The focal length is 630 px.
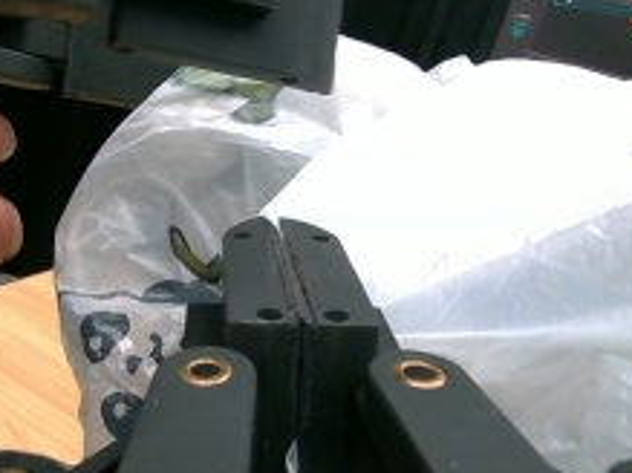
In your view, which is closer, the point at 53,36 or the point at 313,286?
the point at 313,286

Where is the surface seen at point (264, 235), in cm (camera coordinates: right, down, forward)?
(-1.0, 0.0, 11.2)

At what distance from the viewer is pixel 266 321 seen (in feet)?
0.26

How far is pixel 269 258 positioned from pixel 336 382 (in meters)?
0.02

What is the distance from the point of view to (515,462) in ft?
0.20

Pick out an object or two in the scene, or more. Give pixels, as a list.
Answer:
- film [414,197]

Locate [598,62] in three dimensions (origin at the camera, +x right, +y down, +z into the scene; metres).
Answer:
(0.696, -0.438, 1.678)

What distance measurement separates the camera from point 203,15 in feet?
0.25

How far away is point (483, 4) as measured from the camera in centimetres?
199.1

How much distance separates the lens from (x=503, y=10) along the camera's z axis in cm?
197.1

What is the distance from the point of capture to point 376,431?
0.233 feet

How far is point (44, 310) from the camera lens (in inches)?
22.41

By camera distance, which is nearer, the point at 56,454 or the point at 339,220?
the point at 339,220

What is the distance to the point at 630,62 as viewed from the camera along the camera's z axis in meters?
1.66

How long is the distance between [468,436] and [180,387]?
29 mm

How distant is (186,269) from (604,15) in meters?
1.76

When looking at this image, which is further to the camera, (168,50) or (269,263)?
(269,263)

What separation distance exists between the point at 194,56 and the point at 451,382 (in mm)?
49
